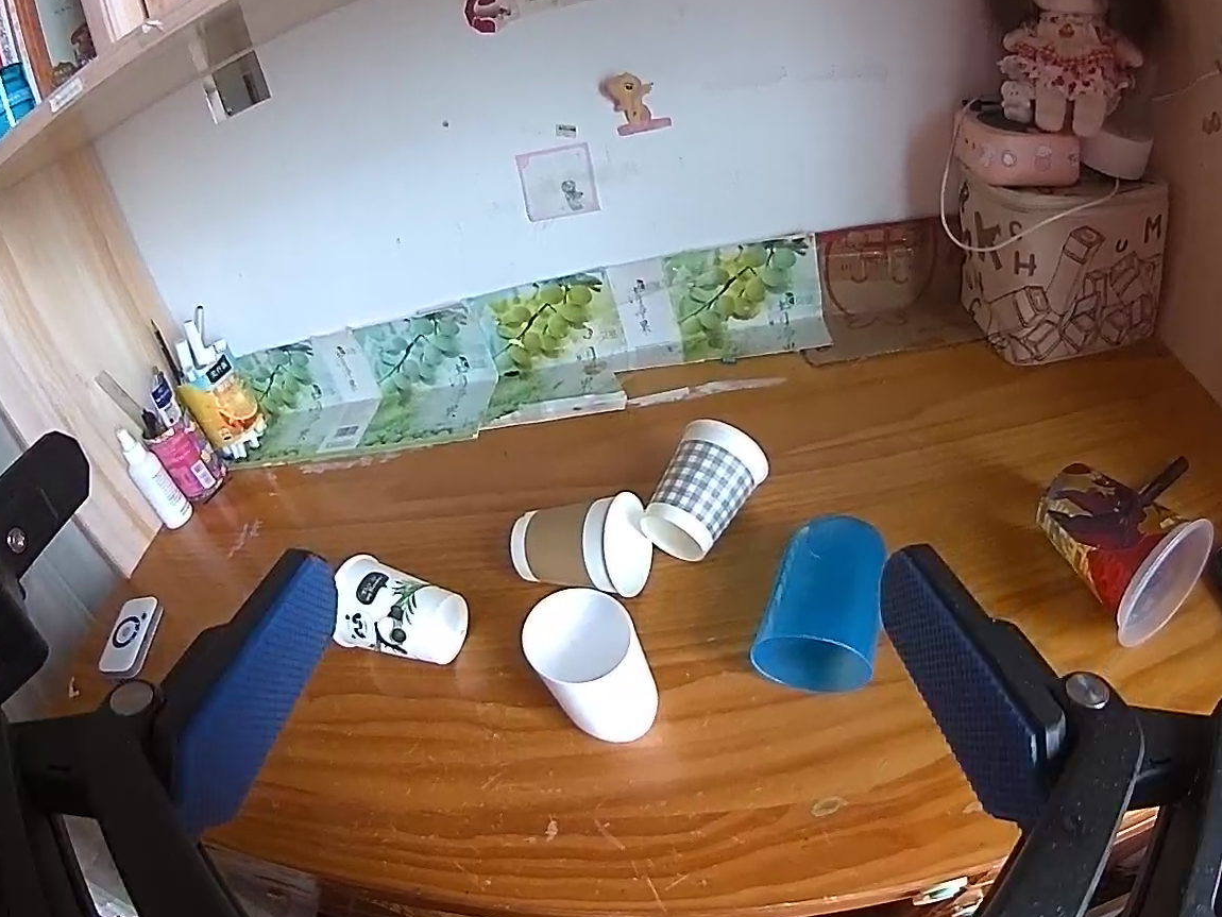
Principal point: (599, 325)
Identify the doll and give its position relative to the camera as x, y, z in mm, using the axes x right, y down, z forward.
383, -265, 408
